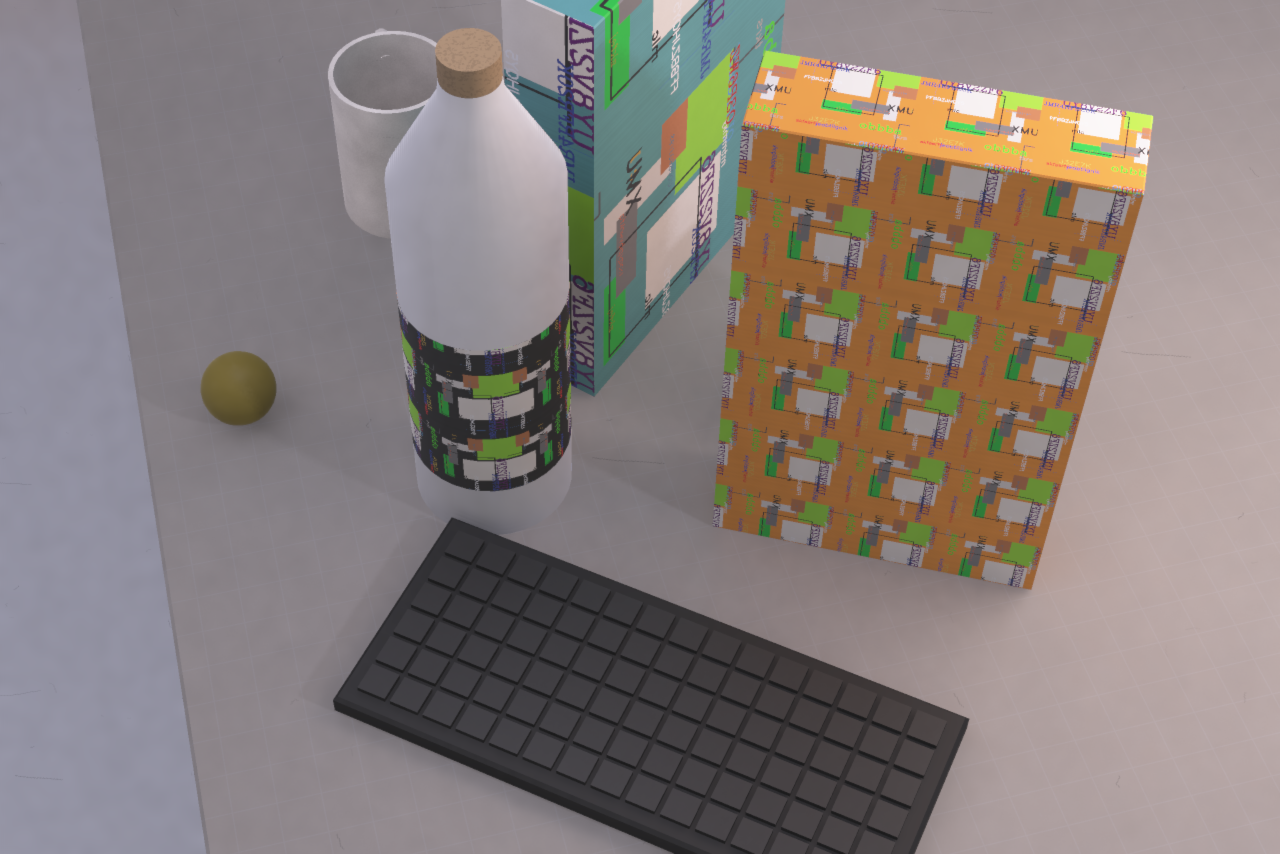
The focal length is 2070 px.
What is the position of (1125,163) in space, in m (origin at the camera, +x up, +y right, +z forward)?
(0.116, 0.213, 0.911)

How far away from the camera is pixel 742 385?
1059mm

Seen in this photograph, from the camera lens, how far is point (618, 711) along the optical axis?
3.481ft

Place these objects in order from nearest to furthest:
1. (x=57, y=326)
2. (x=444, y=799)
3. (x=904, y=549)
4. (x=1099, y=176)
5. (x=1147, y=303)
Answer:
(x=1099, y=176) < (x=444, y=799) < (x=904, y=549) < (x=1147, y=303) < (x=57, y=326)

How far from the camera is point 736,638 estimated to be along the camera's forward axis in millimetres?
1094

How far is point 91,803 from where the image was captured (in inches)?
79.33

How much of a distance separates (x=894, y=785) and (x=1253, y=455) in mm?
321

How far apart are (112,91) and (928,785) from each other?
720 mm

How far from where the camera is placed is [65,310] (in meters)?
2.421

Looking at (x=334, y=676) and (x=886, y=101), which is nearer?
(x=886, y=101)

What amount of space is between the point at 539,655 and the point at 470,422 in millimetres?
127

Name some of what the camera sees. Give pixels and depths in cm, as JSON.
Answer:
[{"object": "ball", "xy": [238, 388], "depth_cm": 116.6}, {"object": "box", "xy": [916, 311], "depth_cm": 98.8}]

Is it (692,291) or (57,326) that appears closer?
(692,291)

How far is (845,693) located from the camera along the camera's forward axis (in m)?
1.070

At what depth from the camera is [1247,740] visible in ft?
3.530

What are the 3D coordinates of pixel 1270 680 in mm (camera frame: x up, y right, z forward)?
(-134, 334, 1099)

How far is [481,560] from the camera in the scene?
3.673ft
